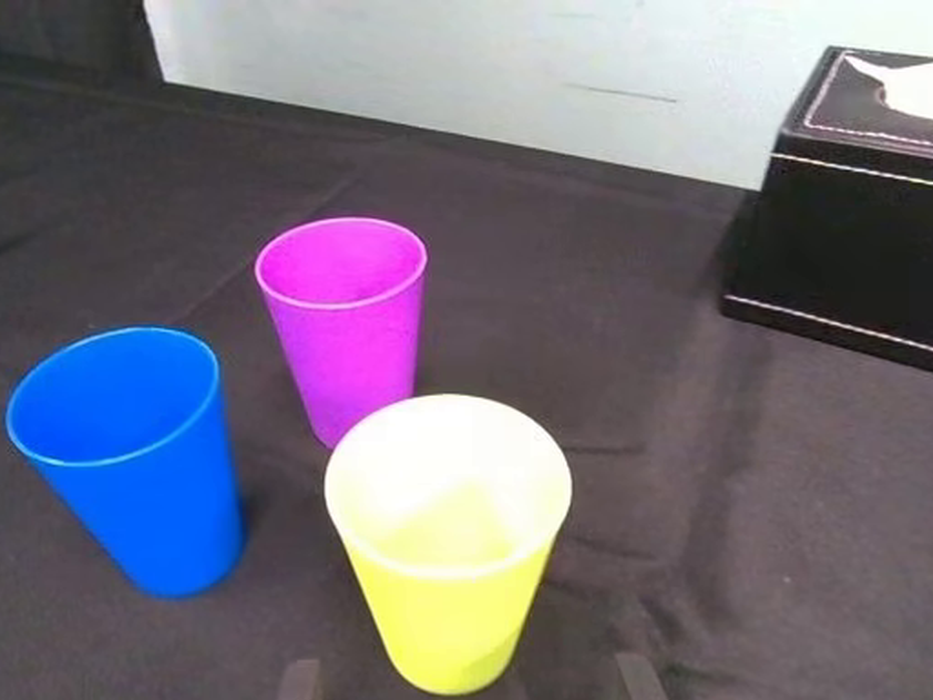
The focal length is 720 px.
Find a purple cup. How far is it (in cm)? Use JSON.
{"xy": [338, 281], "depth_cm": 30.9}
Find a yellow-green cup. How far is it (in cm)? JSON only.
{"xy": [447, 487], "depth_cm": 22.5}
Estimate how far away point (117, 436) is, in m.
0.260
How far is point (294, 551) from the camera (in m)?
0.275
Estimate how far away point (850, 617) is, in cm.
24.8
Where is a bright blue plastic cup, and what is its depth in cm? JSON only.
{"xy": [115, 418], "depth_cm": 25.7}
